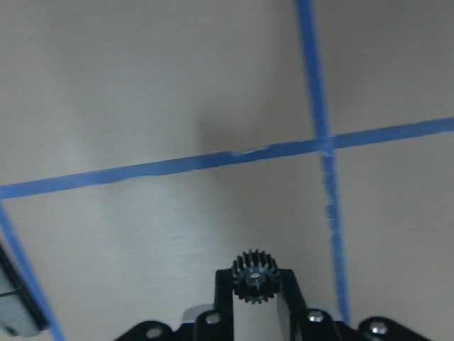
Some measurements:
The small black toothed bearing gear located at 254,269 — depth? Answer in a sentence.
Seen from the camera, the small black toothed bearing gear located at 254,269 lies at a depth of 0.150 m.

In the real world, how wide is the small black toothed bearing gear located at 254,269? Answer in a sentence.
The small black toothed bearing gear located at 254,269 has a width of 0.021 m.

